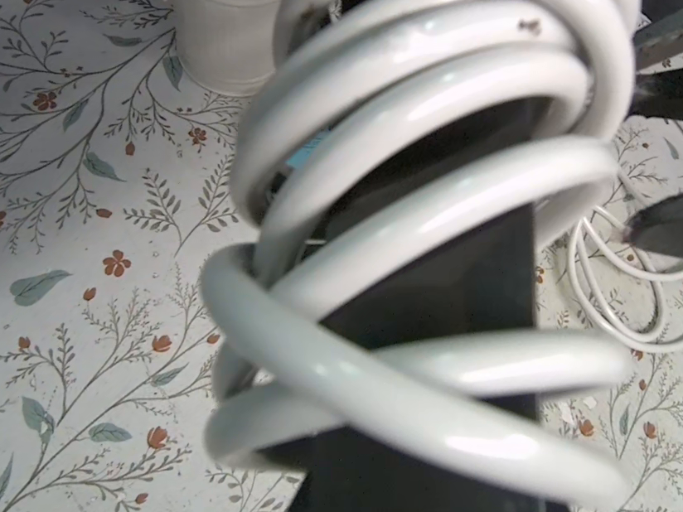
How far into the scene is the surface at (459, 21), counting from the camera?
Approx. 6.9 centimeters
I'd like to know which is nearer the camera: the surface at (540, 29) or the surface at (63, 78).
The surface at (540, 29)
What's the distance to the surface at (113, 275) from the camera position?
Approx. 40.1 centimeters
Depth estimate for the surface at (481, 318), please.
Approx. 7.3 centimeters
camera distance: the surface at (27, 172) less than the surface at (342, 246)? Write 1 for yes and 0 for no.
0
